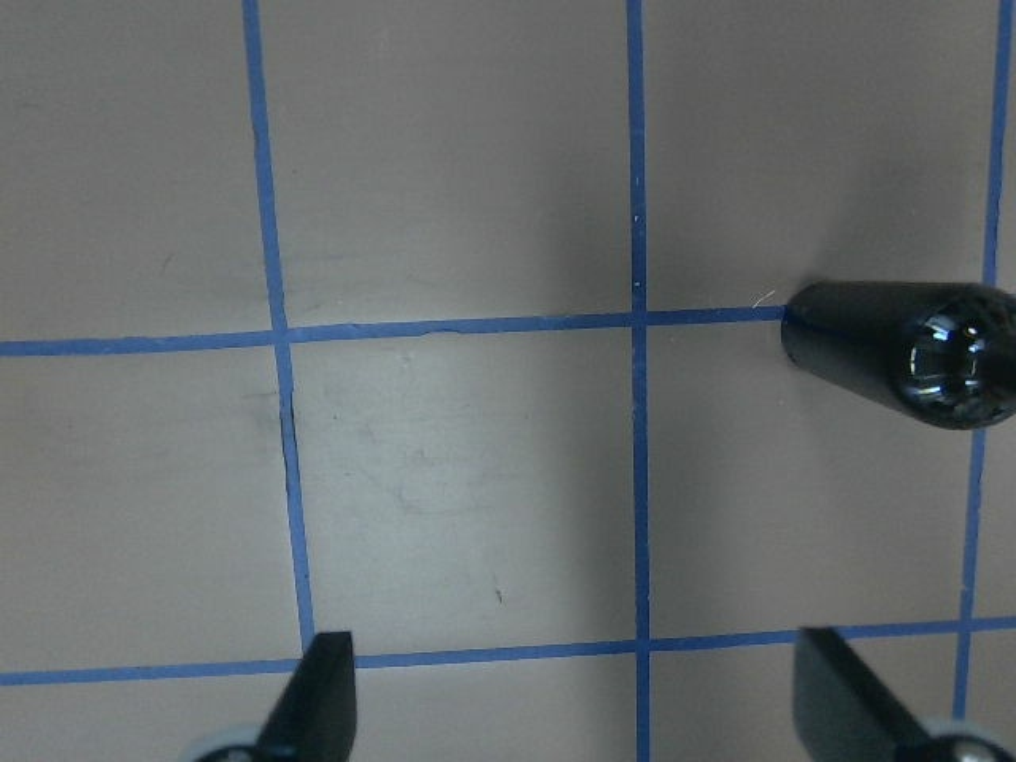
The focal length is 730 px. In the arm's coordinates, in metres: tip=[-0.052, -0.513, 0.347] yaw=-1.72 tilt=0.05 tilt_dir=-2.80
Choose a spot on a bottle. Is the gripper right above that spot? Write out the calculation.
Bottle: at (926, 350)
Spot straight below the gripper: (518, 392)
Error right in the image ≈ 0.186 m
Error up in the image ≈ 0.043 m
Image right, in the arm's axes = (cos(yaw), sin(yaw)) = (cos(-1.72), sin(-1.72)) = (-0.149, -0.989)
Image up, in the arm's axes = (-sin(yaw), cos(yaw)) = (0.989, -0.149)
Move = error right × image right + error up × image up = 0.186 × (-0.149, -0.989) + 0.043 × (0.989, -0.149) = (0.015, -0.190) m
Goal = tip + move = (-0.052, -0.513) + (0.015, -0.190) = (-0.037, -0.703) m
Distance to move = √(0.015² + (-0.190)²) = 0.191 m
Lined up (within 0.02 m)? 0.191 ≥ 0.02, so no
